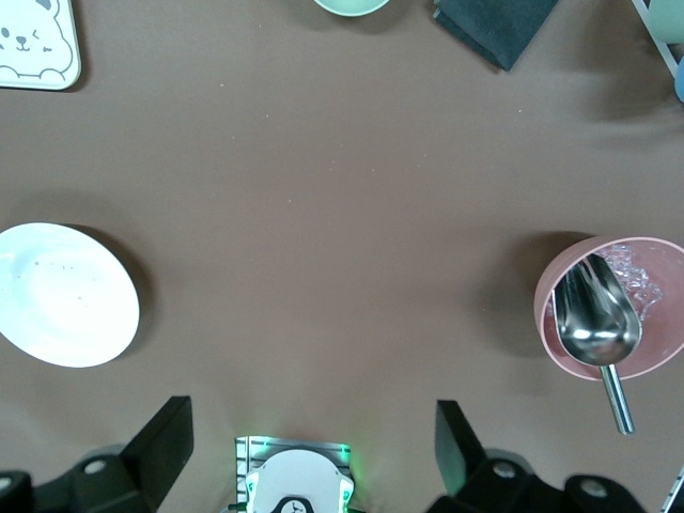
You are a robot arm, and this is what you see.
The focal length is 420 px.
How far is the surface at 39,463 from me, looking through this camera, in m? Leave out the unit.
0.741
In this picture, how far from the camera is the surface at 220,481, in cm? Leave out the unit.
74.7
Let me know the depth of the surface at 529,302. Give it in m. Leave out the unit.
0.610
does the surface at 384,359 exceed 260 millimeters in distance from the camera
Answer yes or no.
Yes.
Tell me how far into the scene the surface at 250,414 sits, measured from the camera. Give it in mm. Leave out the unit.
693
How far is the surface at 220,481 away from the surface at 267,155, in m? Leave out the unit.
0.592
